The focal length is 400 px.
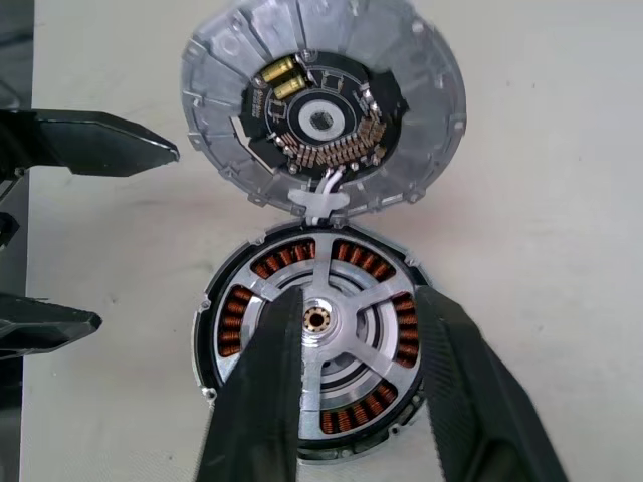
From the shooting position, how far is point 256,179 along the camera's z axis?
5.85 inches

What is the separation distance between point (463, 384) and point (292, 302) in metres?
0.04

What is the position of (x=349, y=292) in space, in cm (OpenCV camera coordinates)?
(1.3, 1.9, 14.7)

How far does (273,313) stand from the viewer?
82 mm

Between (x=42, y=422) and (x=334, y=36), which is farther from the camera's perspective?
(x=42, y=422)

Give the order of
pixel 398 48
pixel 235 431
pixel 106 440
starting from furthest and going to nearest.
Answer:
pixel 106 440
pixel 398 48
pixel 235 431

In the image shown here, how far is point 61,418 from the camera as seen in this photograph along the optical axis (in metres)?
0.16

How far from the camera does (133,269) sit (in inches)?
7.72

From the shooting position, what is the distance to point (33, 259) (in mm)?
205

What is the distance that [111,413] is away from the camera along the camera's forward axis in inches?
6.19

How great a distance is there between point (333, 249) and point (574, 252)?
11.3cm

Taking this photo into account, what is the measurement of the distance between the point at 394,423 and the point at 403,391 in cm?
1.0

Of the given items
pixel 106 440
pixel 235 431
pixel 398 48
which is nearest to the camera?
pixel 235 431

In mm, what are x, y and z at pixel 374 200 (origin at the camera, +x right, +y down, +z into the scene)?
(23, -16, 154)

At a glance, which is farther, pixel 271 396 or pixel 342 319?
pixel 342 319

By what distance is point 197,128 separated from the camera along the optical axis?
0.14 meters

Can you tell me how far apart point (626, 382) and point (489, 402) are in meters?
0.12

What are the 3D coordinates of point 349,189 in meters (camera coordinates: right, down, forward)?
(0.013, -0.020, 0.151)

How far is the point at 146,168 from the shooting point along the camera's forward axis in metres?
0.16

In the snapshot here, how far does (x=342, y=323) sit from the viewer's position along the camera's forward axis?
14.0cm

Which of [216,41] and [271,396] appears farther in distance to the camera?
[216,41]

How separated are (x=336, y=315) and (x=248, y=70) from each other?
0.09 m

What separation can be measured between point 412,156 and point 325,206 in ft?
0.12
